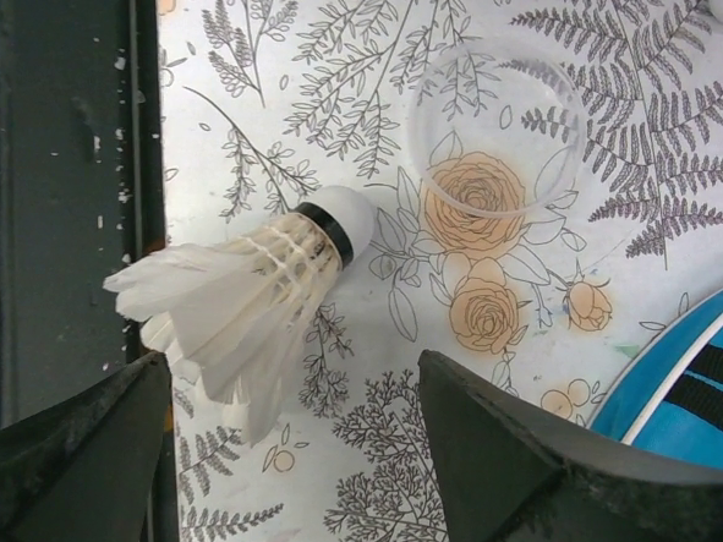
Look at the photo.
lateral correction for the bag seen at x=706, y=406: right
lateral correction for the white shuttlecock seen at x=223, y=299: left
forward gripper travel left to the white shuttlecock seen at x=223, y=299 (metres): 0.008
